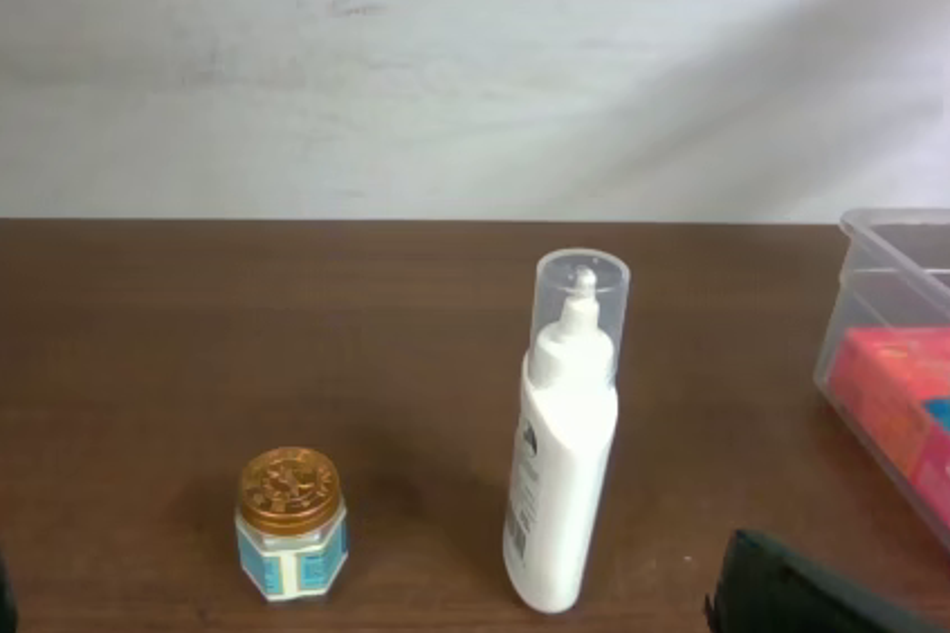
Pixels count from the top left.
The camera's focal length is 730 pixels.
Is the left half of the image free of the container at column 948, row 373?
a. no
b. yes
b
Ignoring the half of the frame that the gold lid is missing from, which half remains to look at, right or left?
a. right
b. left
b
